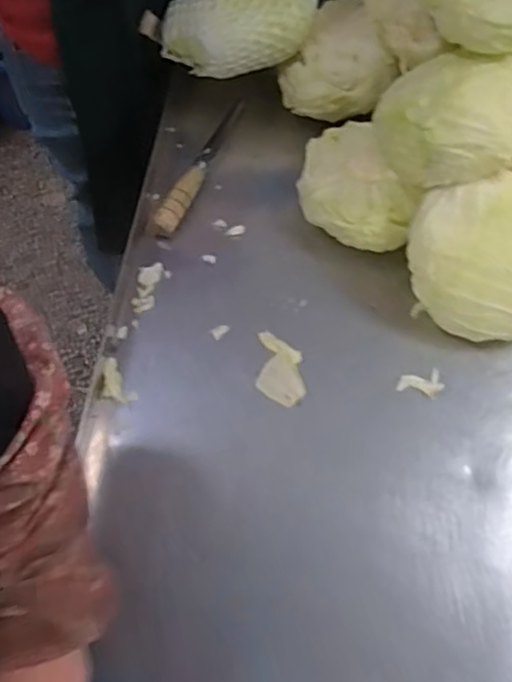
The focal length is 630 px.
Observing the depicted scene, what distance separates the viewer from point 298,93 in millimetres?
652

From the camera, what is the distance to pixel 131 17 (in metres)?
0.69

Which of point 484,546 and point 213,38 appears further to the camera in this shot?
point 213,38

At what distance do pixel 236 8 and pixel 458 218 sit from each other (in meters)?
0.32

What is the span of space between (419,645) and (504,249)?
31.3 cm

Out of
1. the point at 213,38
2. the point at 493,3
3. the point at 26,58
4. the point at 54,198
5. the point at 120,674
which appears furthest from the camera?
the point at 54,198

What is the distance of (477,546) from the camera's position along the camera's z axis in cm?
56.3

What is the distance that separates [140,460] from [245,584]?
0.13 meters

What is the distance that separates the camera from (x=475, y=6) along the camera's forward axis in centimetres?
48.9

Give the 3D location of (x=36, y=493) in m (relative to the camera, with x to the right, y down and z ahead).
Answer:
(-0.126, 0.083, 0.383)

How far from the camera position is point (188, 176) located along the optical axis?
2.143ft

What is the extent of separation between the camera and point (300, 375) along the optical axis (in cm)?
60.1

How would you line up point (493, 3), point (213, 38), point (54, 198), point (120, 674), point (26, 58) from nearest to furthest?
point (493, 3) < point (120, 674) < point (213, 38) < point (26, 58) < point (54, 198)

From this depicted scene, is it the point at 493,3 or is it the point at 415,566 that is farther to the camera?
the point at 415,566

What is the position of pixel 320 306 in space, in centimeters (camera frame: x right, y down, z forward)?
(6.3, -3.8, 63.1)

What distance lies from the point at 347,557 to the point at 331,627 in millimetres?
51

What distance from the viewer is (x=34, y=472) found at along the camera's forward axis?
1.226 feet

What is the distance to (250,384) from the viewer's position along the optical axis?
0.60 meters

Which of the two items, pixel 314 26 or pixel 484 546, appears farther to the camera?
pixel 314 26

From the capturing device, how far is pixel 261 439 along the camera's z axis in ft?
1.94

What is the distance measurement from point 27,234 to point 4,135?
29.9 centimetres

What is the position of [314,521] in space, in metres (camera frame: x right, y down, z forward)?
(0.048, 0.143, 0.571)

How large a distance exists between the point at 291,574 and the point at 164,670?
11.8 cm
